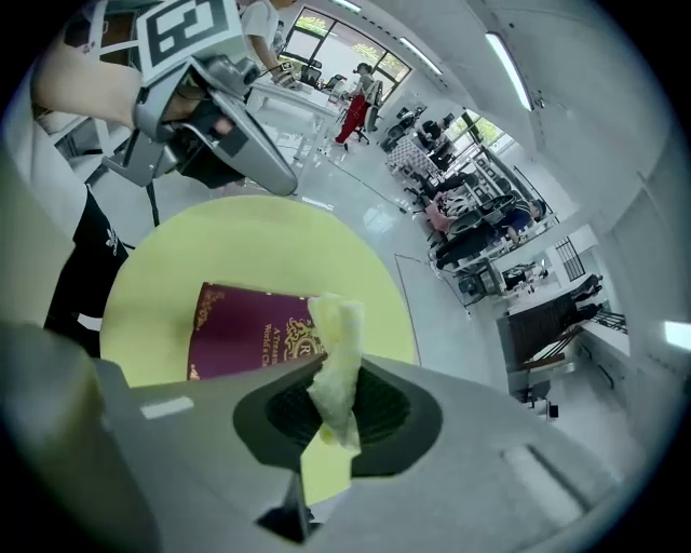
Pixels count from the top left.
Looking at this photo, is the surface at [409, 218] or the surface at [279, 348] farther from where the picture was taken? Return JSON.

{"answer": "surface at [409, 218]"}

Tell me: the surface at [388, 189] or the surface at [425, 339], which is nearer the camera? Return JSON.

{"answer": "surface at [425, 339]"}

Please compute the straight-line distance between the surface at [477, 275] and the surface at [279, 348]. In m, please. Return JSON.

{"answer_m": 3.21}

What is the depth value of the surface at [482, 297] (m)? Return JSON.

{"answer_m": 2.23}

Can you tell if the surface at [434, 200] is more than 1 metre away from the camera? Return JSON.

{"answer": true}

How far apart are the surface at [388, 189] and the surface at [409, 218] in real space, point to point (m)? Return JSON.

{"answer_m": 0.64}

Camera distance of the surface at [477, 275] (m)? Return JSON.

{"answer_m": 2.32}

